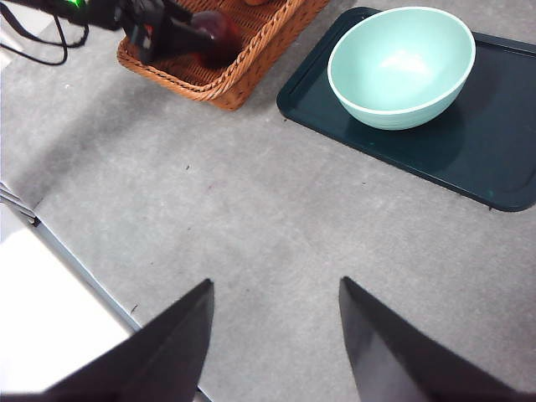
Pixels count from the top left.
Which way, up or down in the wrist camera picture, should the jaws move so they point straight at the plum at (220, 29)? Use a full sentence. To be aimed dead at the plum at (220, 29), I should move in my camera view up.
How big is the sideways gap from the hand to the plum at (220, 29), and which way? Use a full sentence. I need to move sideways to line up with the plum at (220, 29), and the move is 6.2 cm to the left.
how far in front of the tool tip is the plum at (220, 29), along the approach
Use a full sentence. Along the gripper's pointing direction, the plum at (220, 29) lies ahead of the fingertips by 37.3 cm.
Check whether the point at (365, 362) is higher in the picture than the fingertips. No.
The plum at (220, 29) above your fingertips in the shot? Yes.
